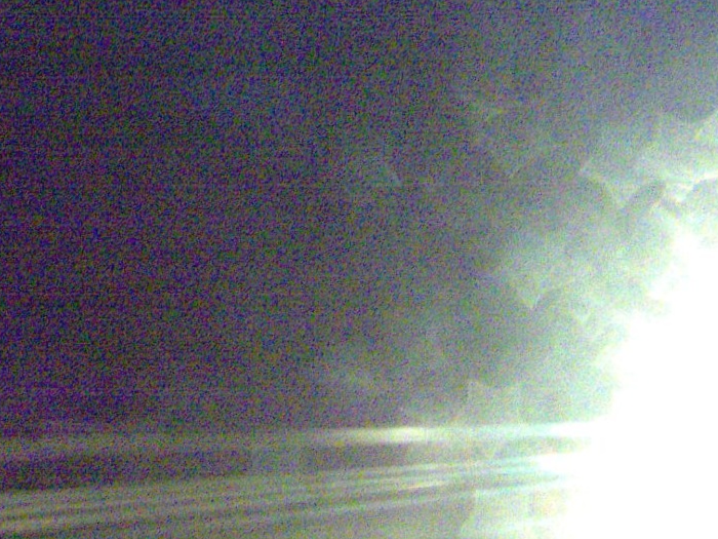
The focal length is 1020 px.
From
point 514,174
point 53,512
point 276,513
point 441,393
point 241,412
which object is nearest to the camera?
point 53,512

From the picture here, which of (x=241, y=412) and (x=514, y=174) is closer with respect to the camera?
(x=241, y=412)

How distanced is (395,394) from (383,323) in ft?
4.62

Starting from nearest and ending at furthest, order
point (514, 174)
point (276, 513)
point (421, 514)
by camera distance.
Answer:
point (276, 513) < point (421, 514) < point (514, 174)

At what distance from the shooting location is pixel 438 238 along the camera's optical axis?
22.7 metres

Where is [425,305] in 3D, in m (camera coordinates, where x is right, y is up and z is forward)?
(1.34, -0.76, 21.98)

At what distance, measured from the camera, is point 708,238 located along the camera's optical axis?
3262 centimetres

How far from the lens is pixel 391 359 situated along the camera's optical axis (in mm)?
17841

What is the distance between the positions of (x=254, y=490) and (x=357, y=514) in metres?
2.30

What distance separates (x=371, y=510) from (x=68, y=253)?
545 cm

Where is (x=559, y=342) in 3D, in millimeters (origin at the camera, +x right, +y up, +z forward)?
(4521, -1677, 24778)

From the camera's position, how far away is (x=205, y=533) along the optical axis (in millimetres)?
9643

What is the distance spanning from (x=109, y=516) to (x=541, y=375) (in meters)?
16.1

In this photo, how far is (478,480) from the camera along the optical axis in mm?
12605

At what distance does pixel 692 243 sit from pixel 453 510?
2240cm

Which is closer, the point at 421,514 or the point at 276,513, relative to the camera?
the point at 276,513

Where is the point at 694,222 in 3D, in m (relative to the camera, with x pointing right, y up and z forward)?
(9.52, 1.20, 32.39)

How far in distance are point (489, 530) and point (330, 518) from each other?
183 centimetres

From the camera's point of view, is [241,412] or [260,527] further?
[241,412]

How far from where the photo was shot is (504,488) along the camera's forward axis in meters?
13.8

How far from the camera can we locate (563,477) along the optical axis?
50.5 ft

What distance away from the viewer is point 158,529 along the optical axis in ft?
29.0

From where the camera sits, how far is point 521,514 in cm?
1258
